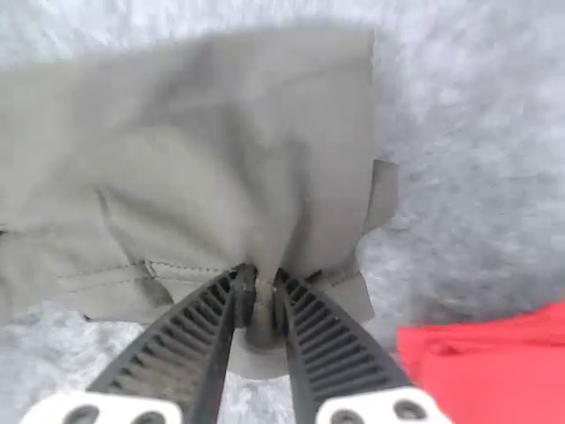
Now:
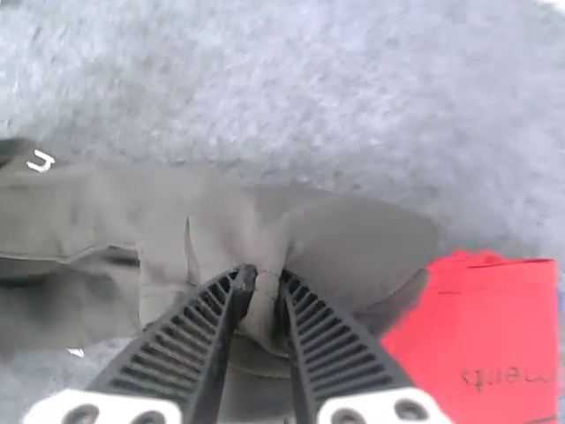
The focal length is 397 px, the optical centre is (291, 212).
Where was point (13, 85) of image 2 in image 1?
out of view
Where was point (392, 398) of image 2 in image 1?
on the gripper
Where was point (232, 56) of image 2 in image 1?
out of view
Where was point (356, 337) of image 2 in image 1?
on the gripper
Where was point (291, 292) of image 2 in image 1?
on the gripper
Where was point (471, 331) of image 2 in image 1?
out of view
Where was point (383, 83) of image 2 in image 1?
out of view
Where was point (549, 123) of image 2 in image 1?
out of view
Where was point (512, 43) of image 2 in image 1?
out of view
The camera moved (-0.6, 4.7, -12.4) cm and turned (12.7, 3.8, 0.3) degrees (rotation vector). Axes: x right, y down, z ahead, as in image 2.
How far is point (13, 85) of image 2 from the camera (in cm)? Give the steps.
Match in image 1: out of view, so can't triangulate
Estimated depth ≈ 28.7 cm
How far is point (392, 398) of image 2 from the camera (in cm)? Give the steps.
Match in image 1: it moves with the camera, so can't triangulate
Estimated depth ≈ 5.5 cm
